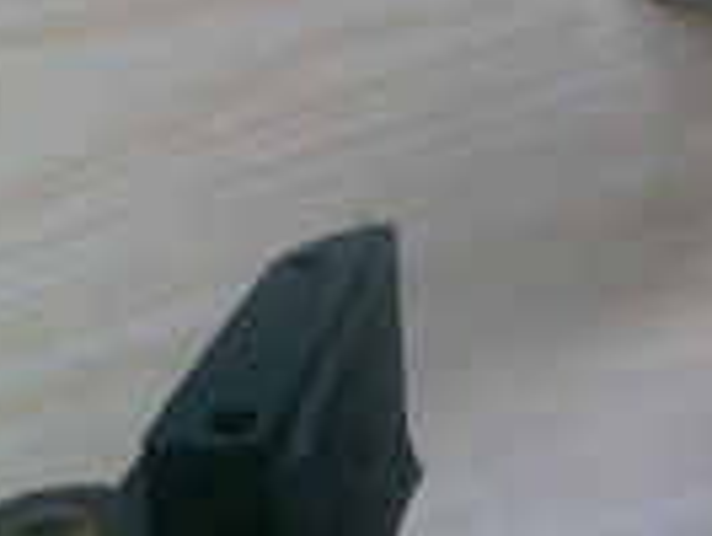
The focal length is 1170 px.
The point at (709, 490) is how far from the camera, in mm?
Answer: Roughly 142 mm from the viewpoint.
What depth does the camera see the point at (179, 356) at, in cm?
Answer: The camera is 16.4 cm from the point at (179, 356).
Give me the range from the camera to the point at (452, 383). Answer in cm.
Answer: 15.6 cm from the camera.
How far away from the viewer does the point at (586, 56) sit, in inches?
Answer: The depth is 7.3 in.
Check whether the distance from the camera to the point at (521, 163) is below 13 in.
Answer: Yes
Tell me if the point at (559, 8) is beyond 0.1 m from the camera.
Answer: Yes
